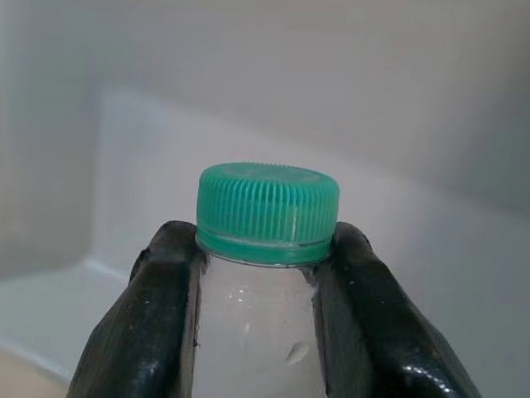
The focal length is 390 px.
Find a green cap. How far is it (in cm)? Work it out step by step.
Position in the image: (264, 213)
Edge pixels: (197, 207), (335, 221)
Span in pixels = √((335 − 197)² + (221 − 207)²) = 139 px
Physical span ≈ 2.9 cm
Distance from the camera = focal length × physical span ÷ span in pixels = 390 × 2.9 ÷ 139 = 8.1 cm
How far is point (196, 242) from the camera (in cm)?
8.6
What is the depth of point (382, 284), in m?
0.07
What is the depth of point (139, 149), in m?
0.18
